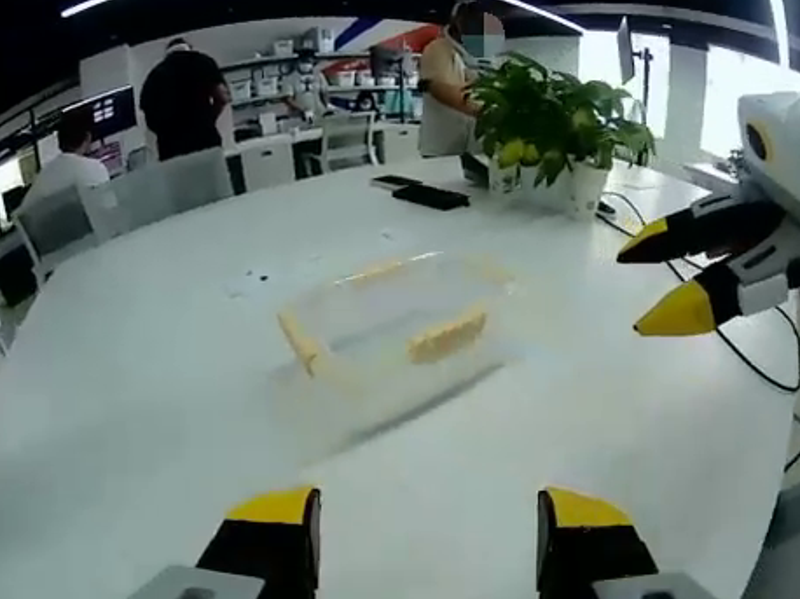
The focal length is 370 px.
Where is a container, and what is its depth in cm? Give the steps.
Pixel: (360, 330)
Edges: (382, 266), (432, 402)
Apparent size = √((432 - 382)² + (402 - 266)²) = 145 px
Real size ≈ 12.7 cm
Depth = focal length × real size / apparent size = 370 × 12.7 / 145 = 32.4 cm
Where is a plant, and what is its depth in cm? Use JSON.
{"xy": [544, 116], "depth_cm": 57.8}
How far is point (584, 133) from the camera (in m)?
0.565
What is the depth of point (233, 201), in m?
0.830
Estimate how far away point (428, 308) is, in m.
0.372
